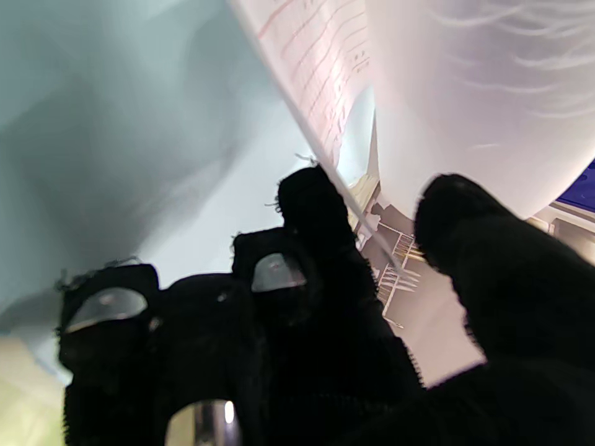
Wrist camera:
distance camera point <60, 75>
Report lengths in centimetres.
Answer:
7.2
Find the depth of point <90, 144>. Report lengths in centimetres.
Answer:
8.4
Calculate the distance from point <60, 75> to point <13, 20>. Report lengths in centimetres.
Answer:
1.2
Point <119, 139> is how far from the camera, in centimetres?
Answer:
9.1
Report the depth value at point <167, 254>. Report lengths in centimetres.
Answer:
12.7
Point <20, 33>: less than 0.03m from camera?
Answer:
no
